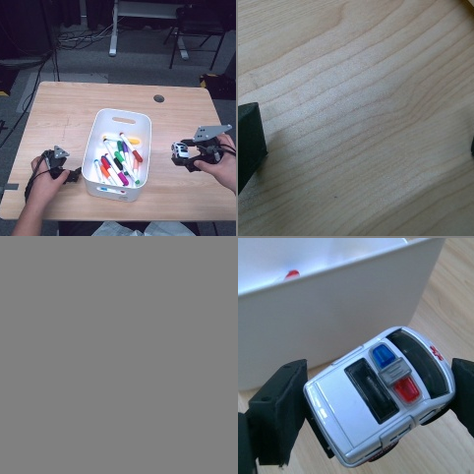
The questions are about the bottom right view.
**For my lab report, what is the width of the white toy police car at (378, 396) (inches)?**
Approximately 1.4 in.

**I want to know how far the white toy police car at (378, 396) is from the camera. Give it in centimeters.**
Approximately 7.8 cm.

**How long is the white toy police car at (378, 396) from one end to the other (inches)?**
Approximately 2.1 in.

